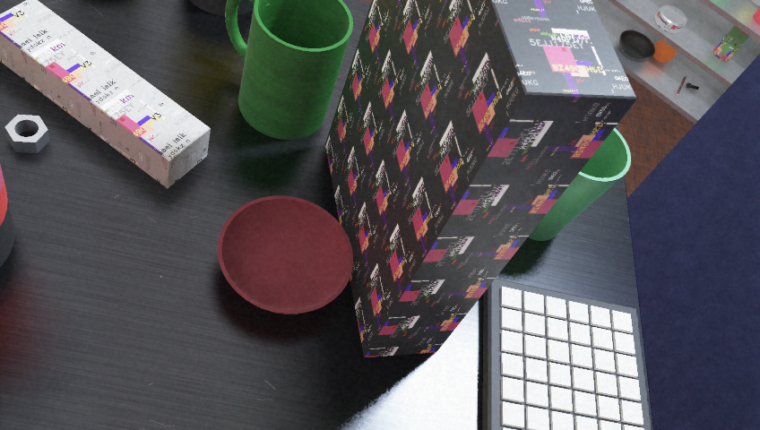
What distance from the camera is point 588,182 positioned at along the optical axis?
0.57 meters

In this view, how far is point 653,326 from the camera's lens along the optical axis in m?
0.87

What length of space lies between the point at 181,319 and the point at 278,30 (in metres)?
0.26

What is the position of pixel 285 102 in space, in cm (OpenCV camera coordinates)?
(-7.5, -8.9, 61.1)

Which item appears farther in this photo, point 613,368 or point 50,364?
point 613,368

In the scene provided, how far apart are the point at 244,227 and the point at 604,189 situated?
0.28m

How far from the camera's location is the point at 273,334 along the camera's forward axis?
54.9 cm

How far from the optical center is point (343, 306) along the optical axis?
576mm

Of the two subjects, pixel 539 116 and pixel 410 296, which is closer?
pixel 539 116

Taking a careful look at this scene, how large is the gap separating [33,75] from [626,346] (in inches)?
20.02

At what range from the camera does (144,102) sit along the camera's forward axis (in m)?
0.59

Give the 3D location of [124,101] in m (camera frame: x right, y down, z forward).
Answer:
(-0.193, -0.086, 0.581)

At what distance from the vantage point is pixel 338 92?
0.69 m

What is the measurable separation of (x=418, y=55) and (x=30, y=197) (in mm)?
308

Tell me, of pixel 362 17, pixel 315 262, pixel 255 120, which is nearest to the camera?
pixel 315 262

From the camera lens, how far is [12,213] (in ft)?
1.80

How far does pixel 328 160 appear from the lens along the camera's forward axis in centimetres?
64.7

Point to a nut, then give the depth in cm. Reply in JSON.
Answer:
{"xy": [27, 125], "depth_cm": 58.3}

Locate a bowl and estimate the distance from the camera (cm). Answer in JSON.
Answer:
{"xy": [285, 254], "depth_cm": 58.3}
